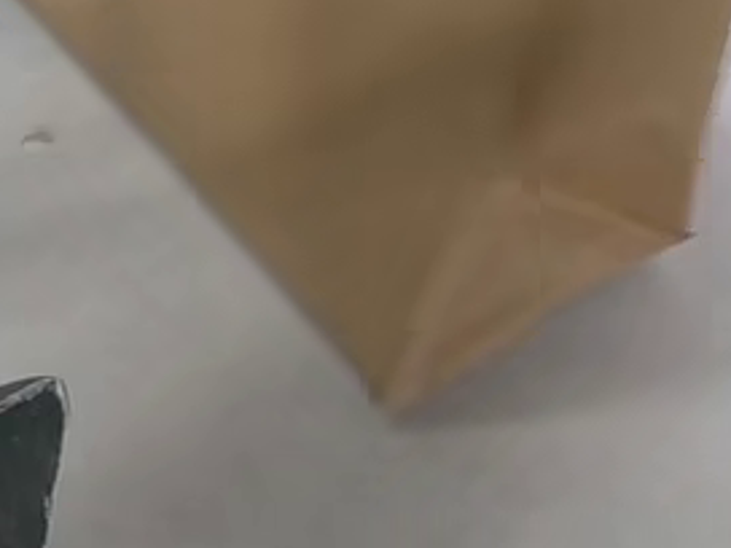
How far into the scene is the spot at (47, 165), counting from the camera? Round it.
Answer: 0.26 metres.
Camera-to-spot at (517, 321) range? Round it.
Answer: 0.23 metres.
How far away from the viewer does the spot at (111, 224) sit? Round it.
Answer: 0.25 metres.
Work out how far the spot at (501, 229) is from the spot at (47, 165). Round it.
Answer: 0.12 metres.
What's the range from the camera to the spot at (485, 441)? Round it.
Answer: 0.22 metres.
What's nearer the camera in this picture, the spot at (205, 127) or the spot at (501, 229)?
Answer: The spot at (501, 229).
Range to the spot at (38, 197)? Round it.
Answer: 0.26 metres.
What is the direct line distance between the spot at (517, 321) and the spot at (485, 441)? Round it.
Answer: 0.03 metres.
